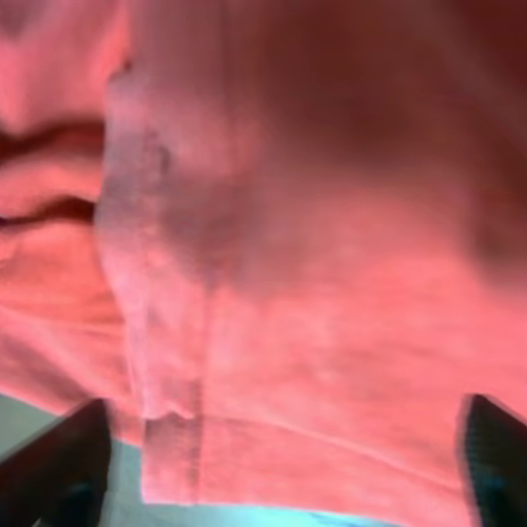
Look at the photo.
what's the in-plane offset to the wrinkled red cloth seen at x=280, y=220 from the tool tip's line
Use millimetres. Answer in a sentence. Before approaching the wrinkled red cloth, the arm must first move 1 mm to the left and 30 mm up.
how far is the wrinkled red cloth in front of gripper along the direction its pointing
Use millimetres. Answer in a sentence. For the fingertips to be even with the wrinkled red cloth, the arm must advance 45 mm.
